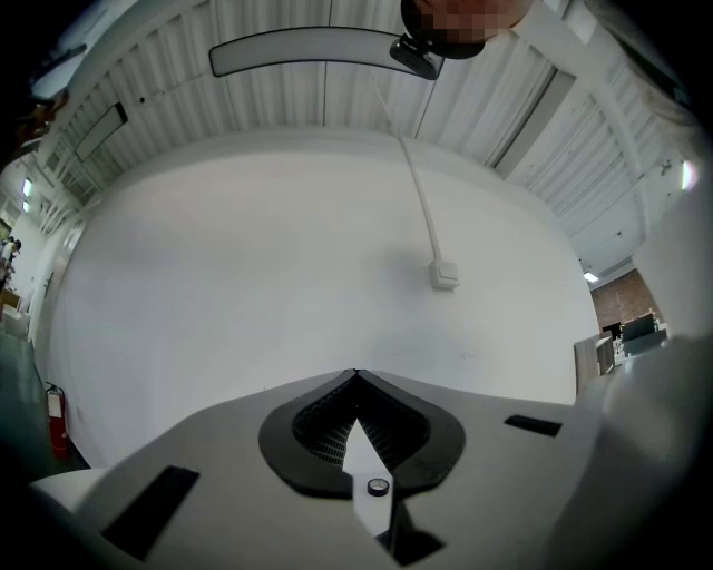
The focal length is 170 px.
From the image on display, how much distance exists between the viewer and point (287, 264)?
19.11 inches

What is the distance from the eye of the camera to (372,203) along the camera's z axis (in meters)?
0.634

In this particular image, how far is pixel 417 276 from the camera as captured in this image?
0.521m

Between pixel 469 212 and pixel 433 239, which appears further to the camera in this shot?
pixel 469 212

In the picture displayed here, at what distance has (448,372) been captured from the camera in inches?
16.25

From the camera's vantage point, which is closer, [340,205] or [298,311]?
[298,311]

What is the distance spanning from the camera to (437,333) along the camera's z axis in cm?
45.5

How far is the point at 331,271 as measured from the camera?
0.493m

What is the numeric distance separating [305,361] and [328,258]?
0.299 meters

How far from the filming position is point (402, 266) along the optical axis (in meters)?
0.530

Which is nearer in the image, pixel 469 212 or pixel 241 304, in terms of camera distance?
pixel 241 304

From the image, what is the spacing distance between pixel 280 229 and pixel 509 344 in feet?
2.998

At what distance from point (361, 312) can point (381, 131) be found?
1.372 metres

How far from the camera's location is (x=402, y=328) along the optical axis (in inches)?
17.66

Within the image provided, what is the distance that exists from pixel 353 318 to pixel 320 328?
92mm

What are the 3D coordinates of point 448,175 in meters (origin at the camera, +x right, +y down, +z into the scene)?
(0.553, -0.667, 0.843)

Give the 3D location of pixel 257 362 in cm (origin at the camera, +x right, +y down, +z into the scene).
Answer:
(-25.2, 19.8, 36.9)

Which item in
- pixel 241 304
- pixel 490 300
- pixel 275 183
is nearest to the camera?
pixel 241 304

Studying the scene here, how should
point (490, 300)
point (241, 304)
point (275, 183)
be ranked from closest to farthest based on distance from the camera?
point (241, 304) → point (490, 300) → point (275, 183)

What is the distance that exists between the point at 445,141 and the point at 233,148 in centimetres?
157.8

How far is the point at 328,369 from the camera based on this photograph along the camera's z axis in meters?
0.387

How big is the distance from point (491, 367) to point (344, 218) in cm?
71.9

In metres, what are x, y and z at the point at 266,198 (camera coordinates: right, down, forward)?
(-0.367, -0.351, 0.592)
